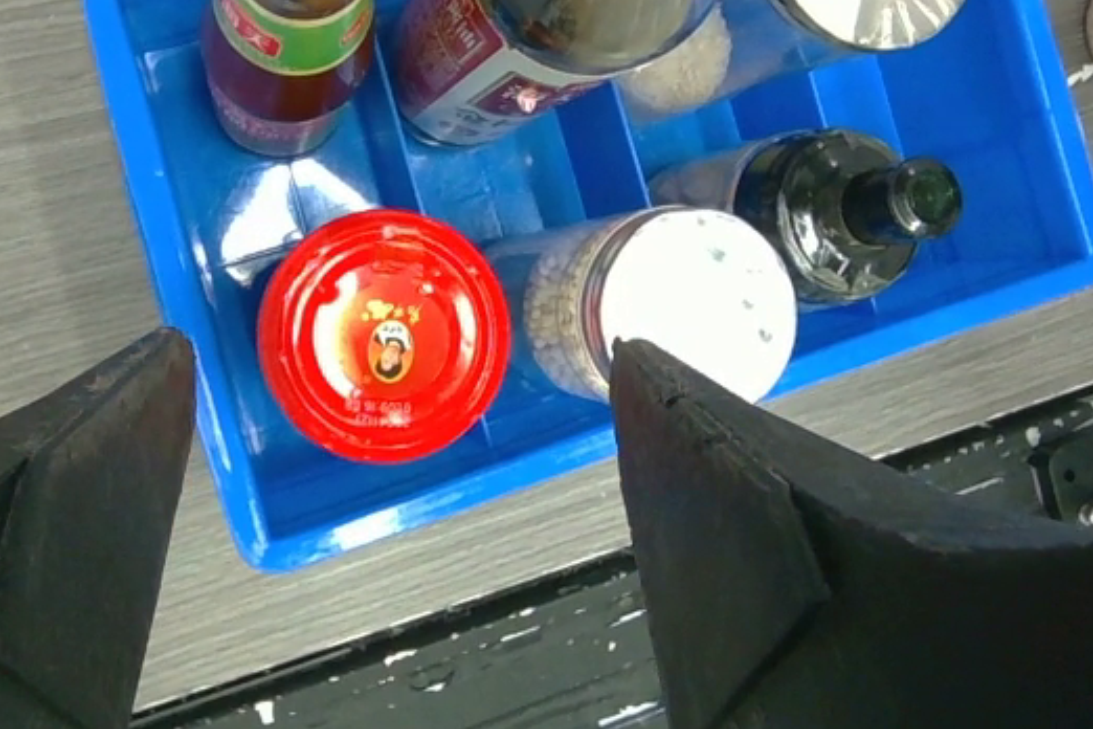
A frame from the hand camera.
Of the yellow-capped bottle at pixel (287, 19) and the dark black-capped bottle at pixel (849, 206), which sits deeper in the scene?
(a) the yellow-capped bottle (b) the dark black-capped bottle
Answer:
b
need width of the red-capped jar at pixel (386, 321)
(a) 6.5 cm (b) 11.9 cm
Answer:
a
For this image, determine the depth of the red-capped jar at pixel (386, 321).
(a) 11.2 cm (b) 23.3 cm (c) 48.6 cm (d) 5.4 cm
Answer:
b
